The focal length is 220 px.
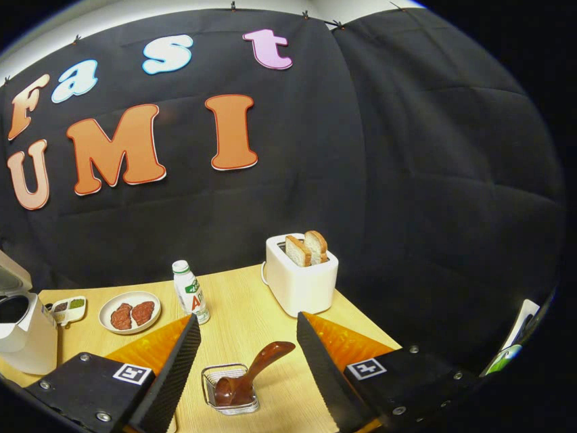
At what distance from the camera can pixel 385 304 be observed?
79.7cm

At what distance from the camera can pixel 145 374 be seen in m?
0.05

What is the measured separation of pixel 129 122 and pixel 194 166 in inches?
11.09

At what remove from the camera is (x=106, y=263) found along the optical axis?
1.818ft

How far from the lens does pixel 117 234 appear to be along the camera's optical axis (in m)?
0.55

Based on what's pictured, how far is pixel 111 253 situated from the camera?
21.94 inches

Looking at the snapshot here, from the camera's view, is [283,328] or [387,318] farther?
[387,318]

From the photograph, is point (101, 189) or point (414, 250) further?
point (414, 250)

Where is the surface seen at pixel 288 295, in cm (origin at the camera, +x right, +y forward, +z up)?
(0.6, 43.2, -18.9)

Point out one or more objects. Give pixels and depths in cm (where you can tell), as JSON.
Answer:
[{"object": "small divided dish", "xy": [67, 307]}, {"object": "white toaster", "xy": [299, 277], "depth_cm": 40.4}, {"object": "rice cooker", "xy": [18, 324]}, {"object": "small bottle", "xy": [189, 299], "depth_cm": 39.4}, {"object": "counter", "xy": [275, 420]}, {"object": "small wire chopstick holder", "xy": [209, 391]}]

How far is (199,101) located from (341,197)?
650 millimetres

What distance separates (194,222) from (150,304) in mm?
328

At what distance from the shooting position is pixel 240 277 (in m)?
0.64

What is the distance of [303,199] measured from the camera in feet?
2.59

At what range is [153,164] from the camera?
0.55m

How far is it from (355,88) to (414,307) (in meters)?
1.01

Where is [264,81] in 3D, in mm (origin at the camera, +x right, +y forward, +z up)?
(-53, 622, 536)

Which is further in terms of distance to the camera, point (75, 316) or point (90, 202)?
point (90, 202)
